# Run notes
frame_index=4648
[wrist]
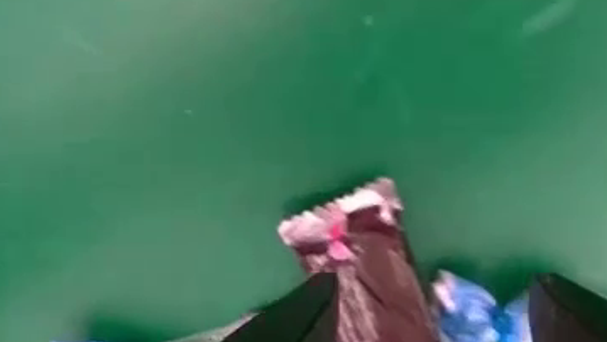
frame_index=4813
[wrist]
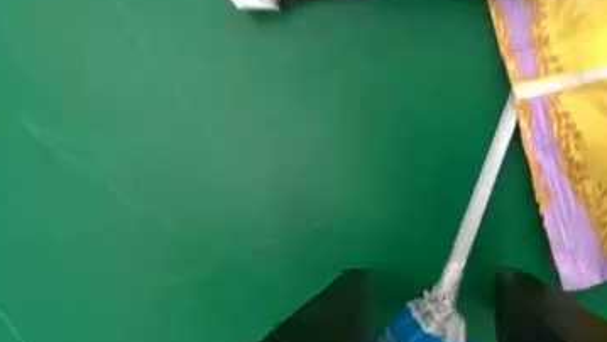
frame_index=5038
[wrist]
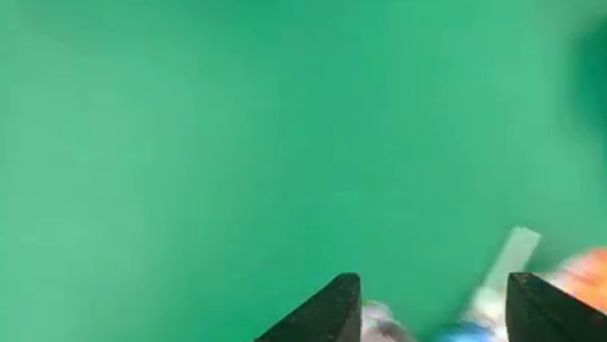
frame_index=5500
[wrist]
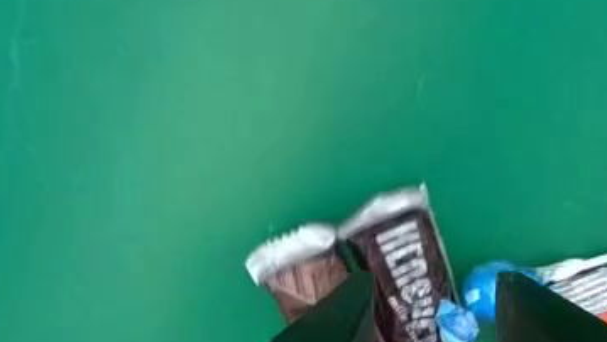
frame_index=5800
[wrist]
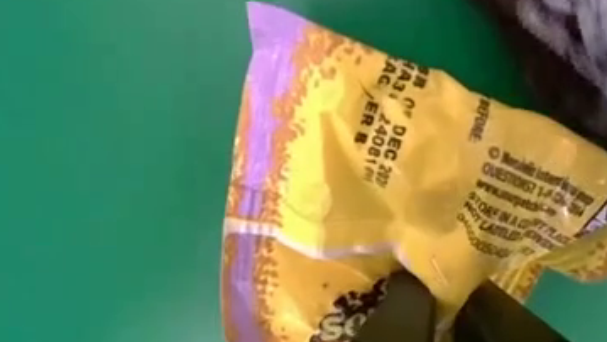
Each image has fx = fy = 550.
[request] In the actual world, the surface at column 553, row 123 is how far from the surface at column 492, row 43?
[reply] 1.6 cm
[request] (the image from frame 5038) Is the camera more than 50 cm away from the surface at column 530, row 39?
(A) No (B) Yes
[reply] (A)
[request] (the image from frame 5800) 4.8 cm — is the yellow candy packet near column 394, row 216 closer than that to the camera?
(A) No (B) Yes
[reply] (A)
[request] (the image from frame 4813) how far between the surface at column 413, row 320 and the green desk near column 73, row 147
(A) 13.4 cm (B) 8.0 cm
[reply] (B)
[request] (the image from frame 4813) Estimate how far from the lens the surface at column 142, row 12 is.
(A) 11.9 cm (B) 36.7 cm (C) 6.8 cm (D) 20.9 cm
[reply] (A)
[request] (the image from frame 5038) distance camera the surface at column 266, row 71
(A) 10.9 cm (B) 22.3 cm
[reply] (B)
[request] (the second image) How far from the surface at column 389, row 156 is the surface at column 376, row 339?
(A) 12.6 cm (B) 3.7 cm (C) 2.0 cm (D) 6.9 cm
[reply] (B)
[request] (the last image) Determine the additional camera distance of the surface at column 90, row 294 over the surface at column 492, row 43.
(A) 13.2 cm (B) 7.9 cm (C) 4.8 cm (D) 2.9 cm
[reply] (D)
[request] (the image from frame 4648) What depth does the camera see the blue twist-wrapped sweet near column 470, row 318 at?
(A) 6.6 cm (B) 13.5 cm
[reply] (B)
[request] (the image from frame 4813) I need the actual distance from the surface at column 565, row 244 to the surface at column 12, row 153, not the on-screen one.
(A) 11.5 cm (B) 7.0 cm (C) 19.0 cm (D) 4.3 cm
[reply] (A)
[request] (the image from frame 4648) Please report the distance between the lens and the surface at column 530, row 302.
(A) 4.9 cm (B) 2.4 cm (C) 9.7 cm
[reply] (C)
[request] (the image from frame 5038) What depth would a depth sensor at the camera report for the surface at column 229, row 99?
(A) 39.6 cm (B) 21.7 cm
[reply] (B)
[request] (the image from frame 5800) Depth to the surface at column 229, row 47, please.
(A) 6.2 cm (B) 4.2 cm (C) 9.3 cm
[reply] (C)
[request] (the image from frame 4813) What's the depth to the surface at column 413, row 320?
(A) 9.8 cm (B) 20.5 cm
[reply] (A)
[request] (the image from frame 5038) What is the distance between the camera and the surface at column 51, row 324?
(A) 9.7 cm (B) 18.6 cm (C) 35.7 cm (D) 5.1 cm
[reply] (B)
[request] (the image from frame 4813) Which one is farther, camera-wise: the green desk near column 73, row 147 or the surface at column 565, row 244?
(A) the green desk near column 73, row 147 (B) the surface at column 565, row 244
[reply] (A)
